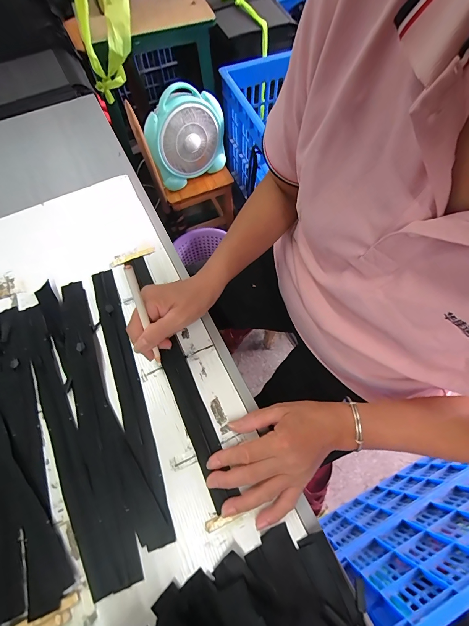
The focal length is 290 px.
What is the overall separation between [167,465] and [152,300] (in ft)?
0.62

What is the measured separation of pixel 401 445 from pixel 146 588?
30.3cm

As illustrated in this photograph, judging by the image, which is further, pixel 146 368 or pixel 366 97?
pixel 146 368

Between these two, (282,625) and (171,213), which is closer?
(282,625)

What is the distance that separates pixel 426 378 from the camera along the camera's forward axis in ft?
0.90

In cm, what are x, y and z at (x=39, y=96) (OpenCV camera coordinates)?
(-39.7, -44.1, 59.5)

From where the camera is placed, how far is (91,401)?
1.172 feet

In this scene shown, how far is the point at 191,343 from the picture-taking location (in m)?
0.39

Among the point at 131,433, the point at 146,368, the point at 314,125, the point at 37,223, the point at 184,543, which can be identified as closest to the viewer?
the point at 314,125

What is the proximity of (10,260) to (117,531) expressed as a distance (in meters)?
0.48

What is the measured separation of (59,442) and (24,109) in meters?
0.67

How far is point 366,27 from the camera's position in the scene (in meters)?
0.19

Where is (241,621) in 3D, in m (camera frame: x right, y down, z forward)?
(0.006, 0.283, 0.268)

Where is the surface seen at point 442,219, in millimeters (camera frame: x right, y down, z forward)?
(136, -61, 191)

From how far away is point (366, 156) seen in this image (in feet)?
0.74

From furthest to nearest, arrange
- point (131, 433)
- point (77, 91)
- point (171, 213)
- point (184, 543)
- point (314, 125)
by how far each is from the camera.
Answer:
point (171, 213), point (77, 91), point (131, 433), point (184, 543), point (314, 125)

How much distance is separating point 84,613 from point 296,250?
469 mm

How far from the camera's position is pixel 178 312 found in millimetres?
337

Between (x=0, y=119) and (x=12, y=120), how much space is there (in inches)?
0.78

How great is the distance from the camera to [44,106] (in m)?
0.61

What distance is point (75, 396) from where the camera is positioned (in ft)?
1.18

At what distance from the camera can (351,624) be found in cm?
26.7

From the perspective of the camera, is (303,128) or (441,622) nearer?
(303,128)
